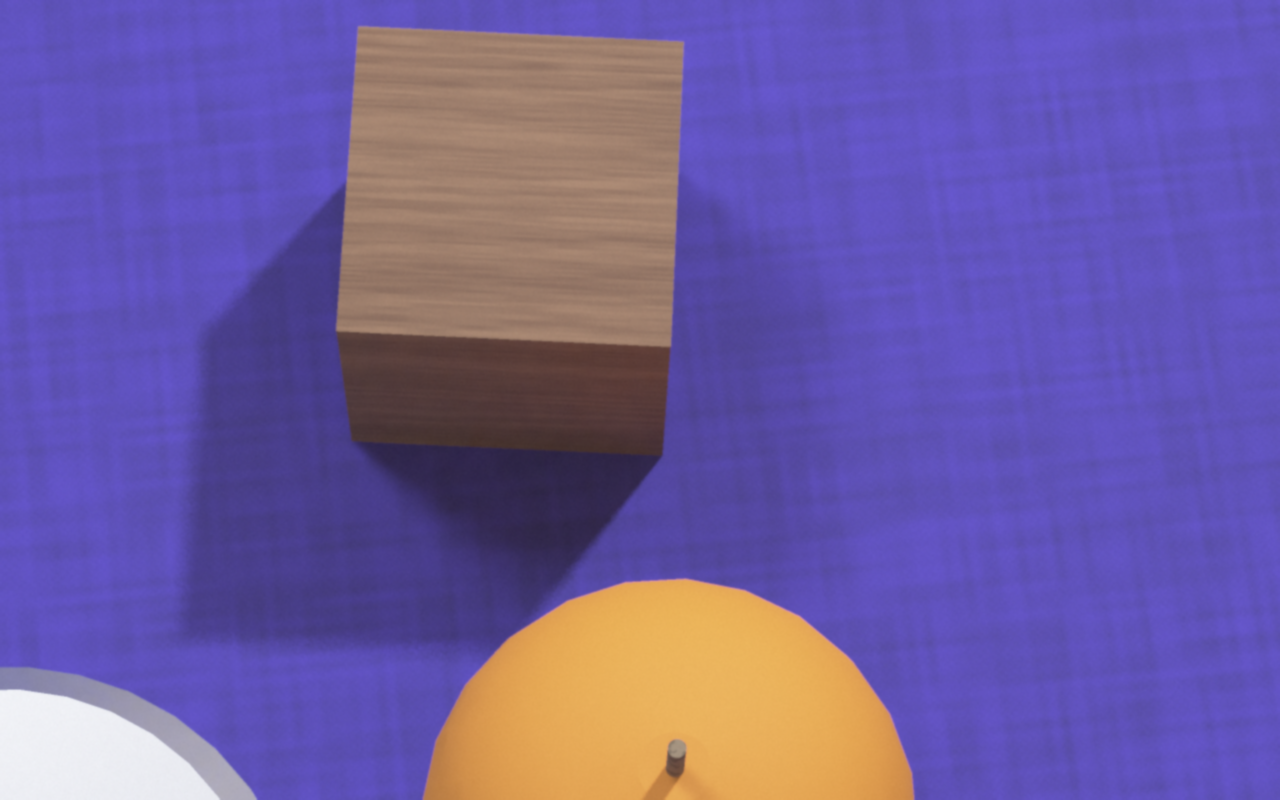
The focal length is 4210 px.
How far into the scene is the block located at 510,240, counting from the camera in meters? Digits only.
0.596

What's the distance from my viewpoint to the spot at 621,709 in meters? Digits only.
0.558

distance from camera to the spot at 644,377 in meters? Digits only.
0.603

